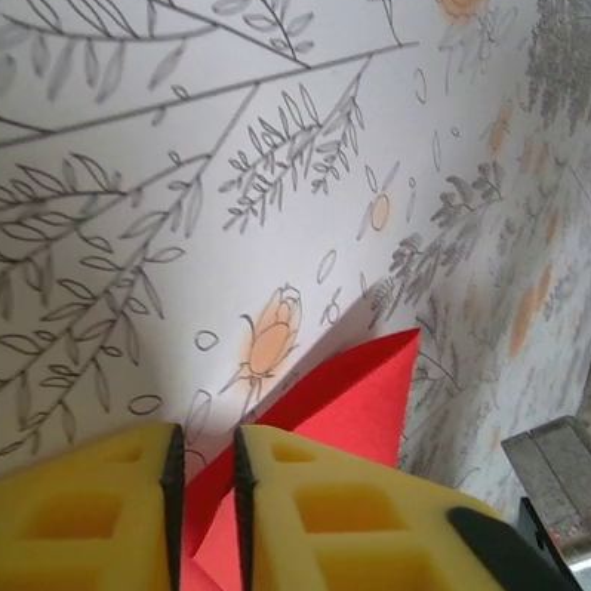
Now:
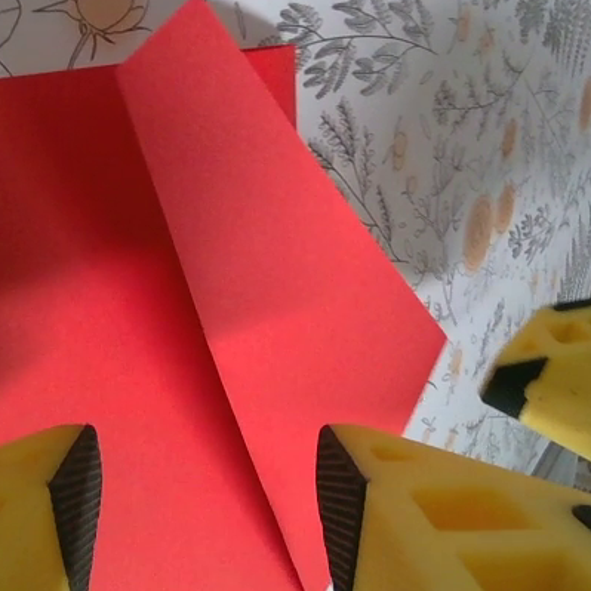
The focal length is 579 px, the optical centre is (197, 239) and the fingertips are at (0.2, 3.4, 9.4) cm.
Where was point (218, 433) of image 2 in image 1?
out of view
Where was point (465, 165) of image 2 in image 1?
[517, 274]
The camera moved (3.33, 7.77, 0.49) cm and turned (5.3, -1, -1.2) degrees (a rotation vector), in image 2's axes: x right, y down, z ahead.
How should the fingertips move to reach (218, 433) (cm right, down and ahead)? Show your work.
Match in image 1: out of view, so can't triangulate
Estimated depth ≈ 14.3 cm
Right of the camera = (x - centre x) × depth / focal length = (218 - 197) × 14.3 / 579 = 0.5 cm
Down from the camera = (y - centre y) × depth / focal length = (433 - 239) × 14.3 / 579 = 4.8 cm
Offset = (right, down, depth) - fingertips = (0.5, 4.8, 14.3) - (0.2, 3.4, 9.4) = (0.3, 1.4, 4.9) cm
Would closing now pinch that exact spot? no
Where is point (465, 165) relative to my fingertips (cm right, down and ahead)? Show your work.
Match in image 1: (517, 274)
Lens distortion: small
With the camera's turn undone = (517, 274) rotated by (-5.3, 1, 1.2) degrees = (532, 336)
Shift in y = 336 - 165 = 171 px
Pixels from centre = 336 - 239 = 97 px
Depth = (focal length × move down - pixels from centre × move ahead) / shift = (579 × 7.77 - 97 × 0.49) / 171 = (4498.83 - 47.53) / 171 = 4451.3 / 171 = 26.0 cm
Right of the camera = (x - centre x) × depth / focal length = (465 - 197) × 26.0 / 579 = 12.0 cm
Down from the camera = (y - centre y) × depth / focal length = (165 - 239) × 26.0 / 579 = -3.3 cm
Offset = (right, down, depth) - fingertips = (12.0, -3.3, 26.0) - (0.2, 3.4, 9.4) = (11.8, -6.7, 16.6) cm
Would closing now pinch that exact spot? no
